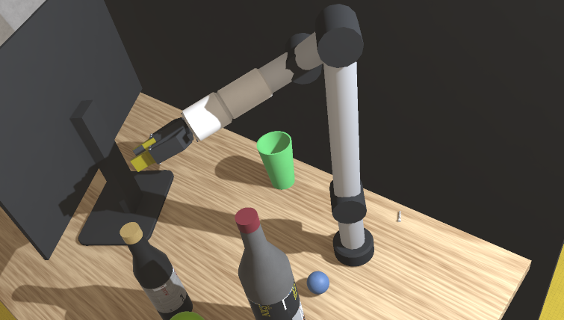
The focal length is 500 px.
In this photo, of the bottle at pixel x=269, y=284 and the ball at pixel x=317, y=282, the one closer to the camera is the bottle.
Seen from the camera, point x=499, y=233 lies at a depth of 47.4 inches.
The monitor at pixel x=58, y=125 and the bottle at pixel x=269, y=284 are 19.6 inches apart.
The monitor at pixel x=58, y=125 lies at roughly 35.4 inches from the camera.
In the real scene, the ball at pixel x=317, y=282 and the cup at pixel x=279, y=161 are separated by 10.7 inches, point to point.
